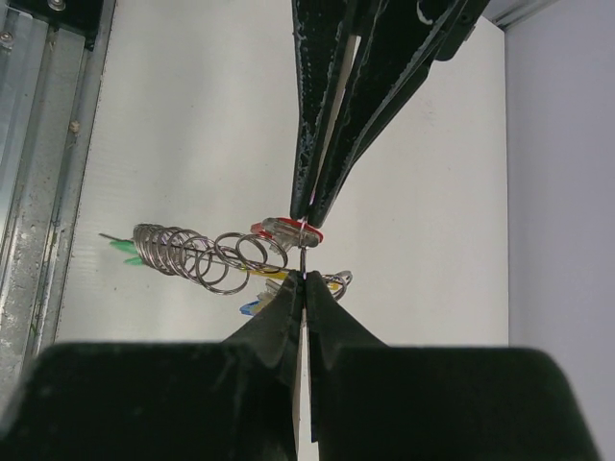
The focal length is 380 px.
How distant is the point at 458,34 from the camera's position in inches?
5.21

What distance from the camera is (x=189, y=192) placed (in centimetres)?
39.8

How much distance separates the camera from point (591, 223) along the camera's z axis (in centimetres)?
62.3

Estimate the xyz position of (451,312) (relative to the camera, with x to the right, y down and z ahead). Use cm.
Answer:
(23.1, 12.9, 60.5)

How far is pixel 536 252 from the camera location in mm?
687

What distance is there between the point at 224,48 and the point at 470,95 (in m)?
0.48

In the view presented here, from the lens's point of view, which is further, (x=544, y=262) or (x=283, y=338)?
(x=544, y=262)

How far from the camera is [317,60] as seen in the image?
103 mm

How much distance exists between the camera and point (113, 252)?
353mm

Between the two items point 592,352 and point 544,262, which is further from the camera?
point 544,262

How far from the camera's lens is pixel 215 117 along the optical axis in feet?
1.39

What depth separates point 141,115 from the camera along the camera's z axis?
379mm

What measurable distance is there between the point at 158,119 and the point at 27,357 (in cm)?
24.9

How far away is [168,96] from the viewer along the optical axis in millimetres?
396

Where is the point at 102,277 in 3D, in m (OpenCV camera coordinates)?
(-0.193, 0.041, 0.347)

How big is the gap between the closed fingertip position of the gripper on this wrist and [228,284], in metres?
0.28

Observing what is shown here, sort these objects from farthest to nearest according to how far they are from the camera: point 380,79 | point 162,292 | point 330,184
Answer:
point 162,292, point 330,184, point 380,79

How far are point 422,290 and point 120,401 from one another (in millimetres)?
579

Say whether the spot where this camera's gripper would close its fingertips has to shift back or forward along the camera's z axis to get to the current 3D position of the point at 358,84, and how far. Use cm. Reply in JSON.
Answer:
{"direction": "back", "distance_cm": 4.7}

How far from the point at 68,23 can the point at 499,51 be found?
2.530 ft

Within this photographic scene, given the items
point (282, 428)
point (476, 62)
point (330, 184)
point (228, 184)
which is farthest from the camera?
point (476, 62)

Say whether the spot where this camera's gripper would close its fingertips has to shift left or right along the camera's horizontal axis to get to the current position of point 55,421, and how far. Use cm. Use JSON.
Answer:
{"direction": "left", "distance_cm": 1.9}

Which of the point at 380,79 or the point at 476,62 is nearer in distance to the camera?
the point at 380,79

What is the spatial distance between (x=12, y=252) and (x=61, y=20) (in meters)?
0.22

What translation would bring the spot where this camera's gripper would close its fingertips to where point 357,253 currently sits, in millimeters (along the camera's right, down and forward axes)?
(68, 10, 363)

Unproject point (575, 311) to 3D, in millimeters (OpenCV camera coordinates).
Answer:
(449, 132, 624)

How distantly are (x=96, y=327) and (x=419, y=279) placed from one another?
17.01 inches
